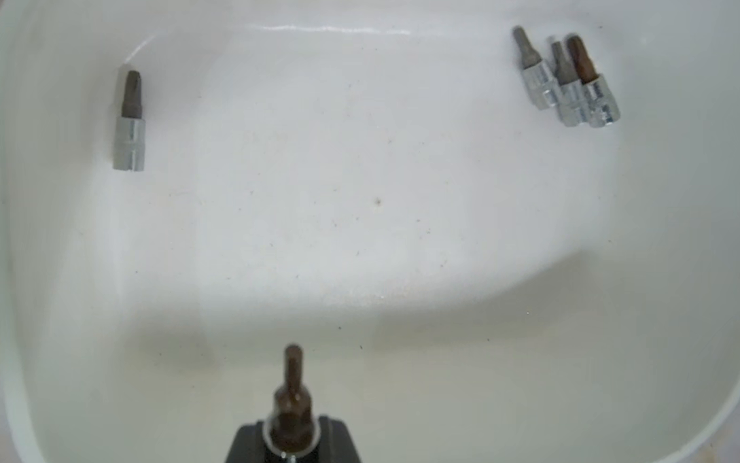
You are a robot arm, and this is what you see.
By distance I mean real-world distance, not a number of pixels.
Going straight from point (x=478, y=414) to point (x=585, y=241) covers 9.4 cm.
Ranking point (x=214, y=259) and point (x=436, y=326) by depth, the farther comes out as point (x=436, y=326).
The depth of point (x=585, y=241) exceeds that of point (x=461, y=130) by 3.6 cm.
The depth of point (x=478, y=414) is 19.7 cm.
